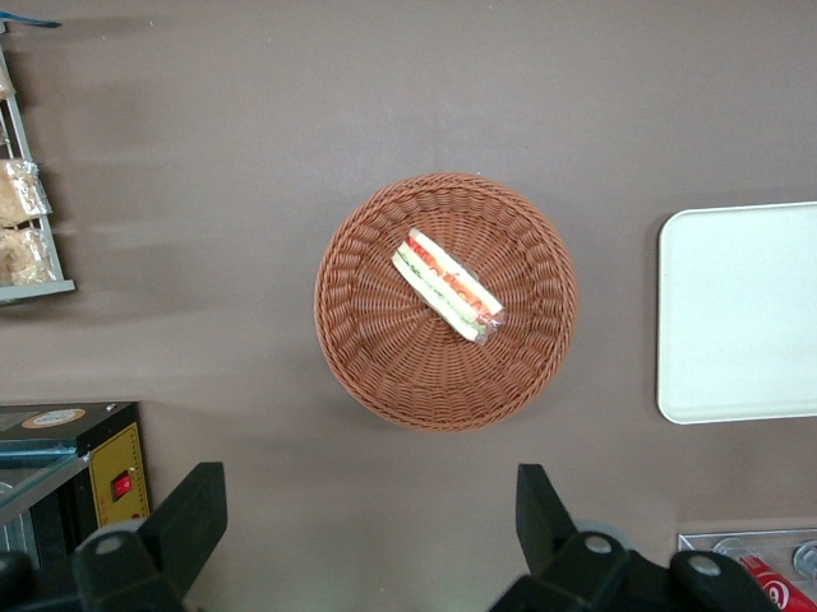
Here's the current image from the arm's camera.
Tell me the horizontal and vertical moves to align the end effector with the sandwich. In inches, please. No need to be exact. Number only. Count right and up as positive.
Answer: 2, 1
Is the round reddish-brown wicker basket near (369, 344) inside 30 inches of the manipulator's finger tips? Answer yes or no.
Answer: yes
